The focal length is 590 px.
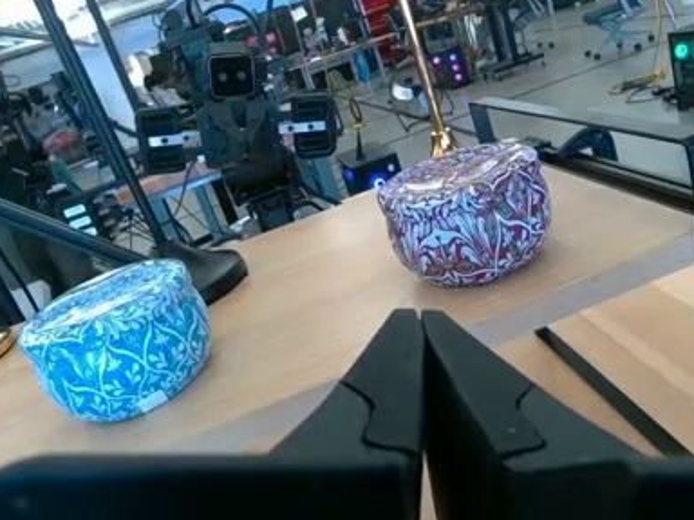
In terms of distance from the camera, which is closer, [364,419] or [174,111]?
[364,419]

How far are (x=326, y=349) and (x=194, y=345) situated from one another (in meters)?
0.048

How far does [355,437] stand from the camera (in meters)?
0.062

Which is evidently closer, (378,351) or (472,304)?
(378,351)

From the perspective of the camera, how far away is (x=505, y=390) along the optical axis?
2.87 inches

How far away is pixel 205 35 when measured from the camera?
605 millimetres

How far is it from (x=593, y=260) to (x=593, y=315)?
0.253 m

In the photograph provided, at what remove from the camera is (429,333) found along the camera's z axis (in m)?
0.093

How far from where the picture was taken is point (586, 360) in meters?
0.385

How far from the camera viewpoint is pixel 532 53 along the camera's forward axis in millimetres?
4996

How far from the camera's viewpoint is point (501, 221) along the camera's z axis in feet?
0.638

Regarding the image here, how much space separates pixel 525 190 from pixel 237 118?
42.0 centimetres

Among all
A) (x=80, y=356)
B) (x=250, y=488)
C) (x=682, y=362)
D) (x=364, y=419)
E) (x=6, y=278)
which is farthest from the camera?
(x=6, y=278)

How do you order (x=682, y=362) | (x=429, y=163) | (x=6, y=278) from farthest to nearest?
(x=6, y=278), (x=682, y=362), (x=429, y=163)

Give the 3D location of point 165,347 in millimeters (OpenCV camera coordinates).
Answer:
(-61, 29, 202)

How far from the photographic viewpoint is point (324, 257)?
29.5 centimetres

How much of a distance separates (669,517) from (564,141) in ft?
2.490

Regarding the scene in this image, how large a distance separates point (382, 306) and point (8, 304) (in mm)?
668

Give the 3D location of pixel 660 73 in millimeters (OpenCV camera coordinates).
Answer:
(2169, -1292, 3902)

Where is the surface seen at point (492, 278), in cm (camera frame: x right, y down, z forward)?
(5.2, 0.7, 20.6)

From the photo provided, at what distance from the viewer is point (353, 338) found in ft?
0.684

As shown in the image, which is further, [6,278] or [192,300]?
[6,278]

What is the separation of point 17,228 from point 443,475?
2.459 feet
